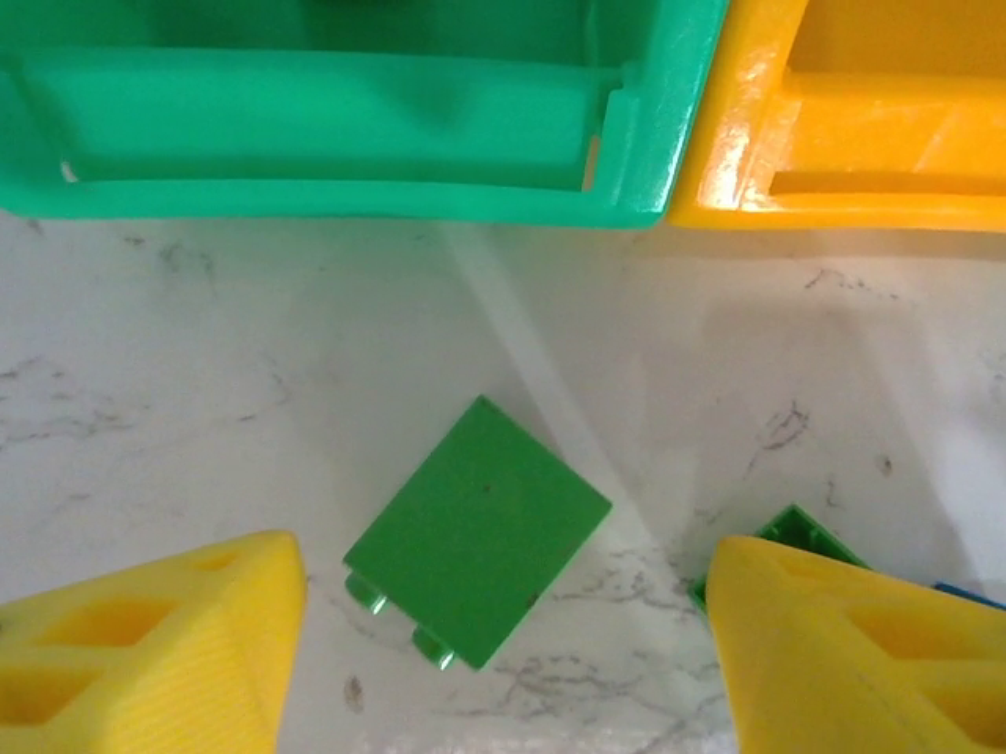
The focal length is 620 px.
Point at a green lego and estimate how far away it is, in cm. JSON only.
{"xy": [483, 527], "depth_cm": 10.9}
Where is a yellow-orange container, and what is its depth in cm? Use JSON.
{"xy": [851, 110], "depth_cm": 10.3}
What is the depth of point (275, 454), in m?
0.137
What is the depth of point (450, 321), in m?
0.141
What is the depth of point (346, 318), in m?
0.140
